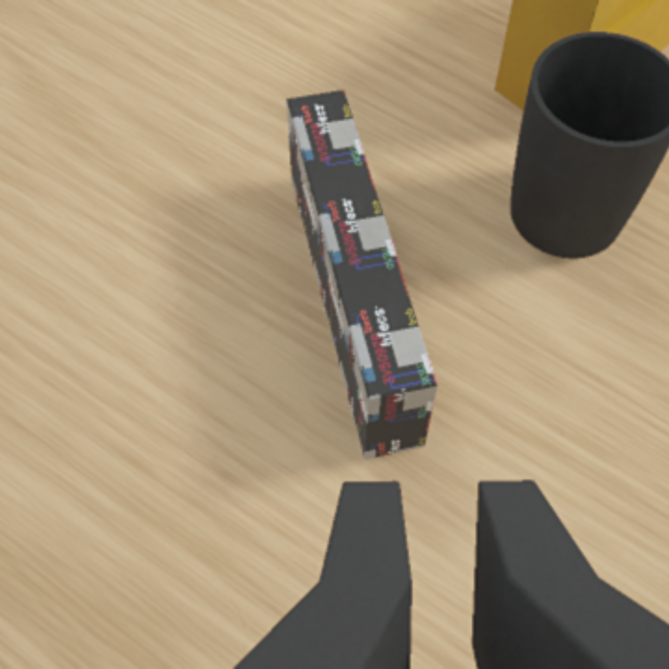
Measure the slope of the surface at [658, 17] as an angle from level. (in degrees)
90°.
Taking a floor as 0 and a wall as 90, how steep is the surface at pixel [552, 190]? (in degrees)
87°.
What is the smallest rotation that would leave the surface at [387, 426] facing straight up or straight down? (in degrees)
90°.
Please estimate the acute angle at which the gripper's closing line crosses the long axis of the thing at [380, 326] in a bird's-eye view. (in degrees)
77°.
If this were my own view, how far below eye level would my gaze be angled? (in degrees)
60°.
